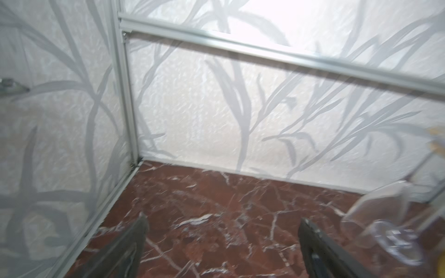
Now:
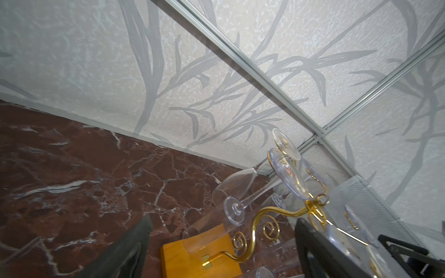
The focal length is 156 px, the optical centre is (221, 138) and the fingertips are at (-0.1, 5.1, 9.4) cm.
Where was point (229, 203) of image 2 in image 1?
[380, 231]
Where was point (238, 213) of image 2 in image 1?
[404, 245]
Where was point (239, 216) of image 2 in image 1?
[411, 251]
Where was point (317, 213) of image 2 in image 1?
out of view
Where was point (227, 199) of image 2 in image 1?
[375, 225]
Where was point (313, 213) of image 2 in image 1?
out of view
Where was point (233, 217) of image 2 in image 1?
[397, 250]
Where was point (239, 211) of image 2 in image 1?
[407, 242]
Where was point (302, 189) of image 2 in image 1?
out of view
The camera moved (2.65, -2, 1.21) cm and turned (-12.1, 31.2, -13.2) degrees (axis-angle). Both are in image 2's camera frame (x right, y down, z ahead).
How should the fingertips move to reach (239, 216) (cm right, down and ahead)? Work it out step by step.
Match in image 1: (411, 251)
Lens distortion: small
Without the rotation = (411, 251) rotated by (12.1, -31.2, 13.2) degrees = (253, 200)
Shift in y = 200 - 216 = -16 px
Pixels from centre = 200 - 138 = 62 px
Depth = (focal length * move down - pixels from centre * move ahead) / shift = (156 * (-2) - 62 * 1.21) / (-16) = (-312 - 75.02) / (-16) = -387.02 / (-16) = 24.2 cm
Right of the camera: about 2.8 cm
Down from the camera: about 11.3 cm
Offset = (right, down, depth) - fingertips = (2.8, 11.3, 24.2) - (-0.1, 5.1, 9.4) = (2.9, 6.2, 14.8) cm
Would the fingertips close on that exact spot? no
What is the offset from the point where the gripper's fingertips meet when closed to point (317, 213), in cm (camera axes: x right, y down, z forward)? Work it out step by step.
Match in image 1: out of view, so can't triangulate
Depth: about 24.7 cm
Right of the camera: about 15.2 cm
Down from the camera: about 11.1 cm
Offset = (right, down, depth) - fingertips = (15.2, 11.1, 24.7) - (-0.1, 5.1, 9.4) = (15.3, 6.0, 15.3) cm
Would the fingertips close on that exact spot? no
